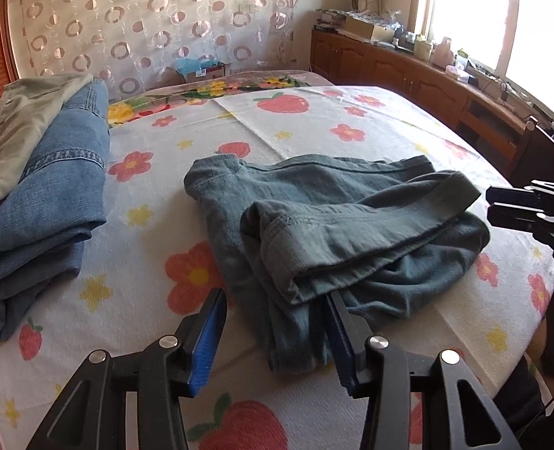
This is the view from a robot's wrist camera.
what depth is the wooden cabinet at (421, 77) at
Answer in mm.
1051
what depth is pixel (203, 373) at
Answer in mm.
72
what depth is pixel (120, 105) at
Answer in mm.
950
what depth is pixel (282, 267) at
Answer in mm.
107
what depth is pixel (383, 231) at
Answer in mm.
135
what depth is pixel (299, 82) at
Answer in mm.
1132
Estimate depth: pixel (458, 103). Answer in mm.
917
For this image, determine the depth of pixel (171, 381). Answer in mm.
59
